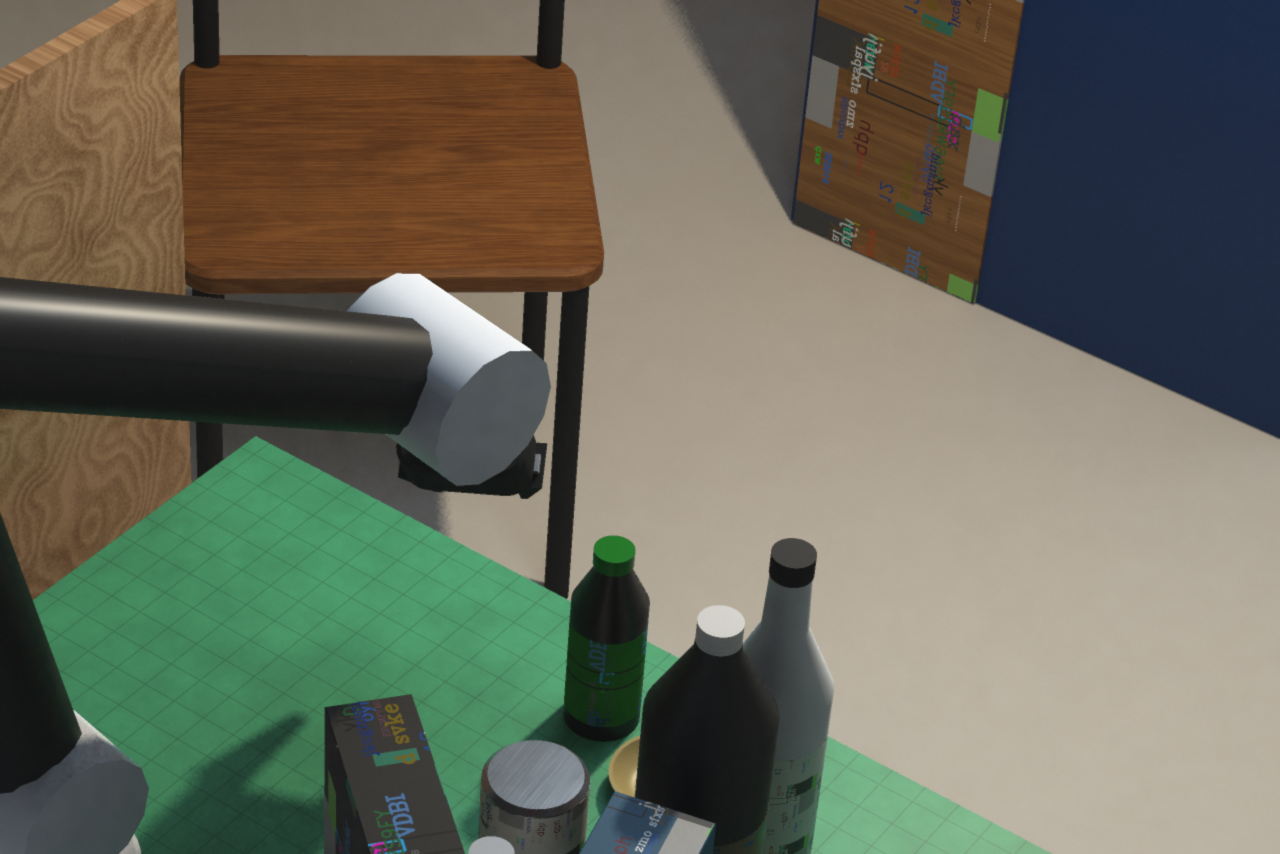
The estimated depth of the bottle at column 607, row 645 from the camera is 2.28 metres.
The camera is separated from pixel column 661, row 136 by 4.30 metres.
Between pixel column 110, row 829 and pixel column 817, row 142, the more distant from the lens is pixel column 817, row 142.
From the camera, pixel column 1111, row 608 is more distant than pixel column 130, row 767 by 1.51 metres.
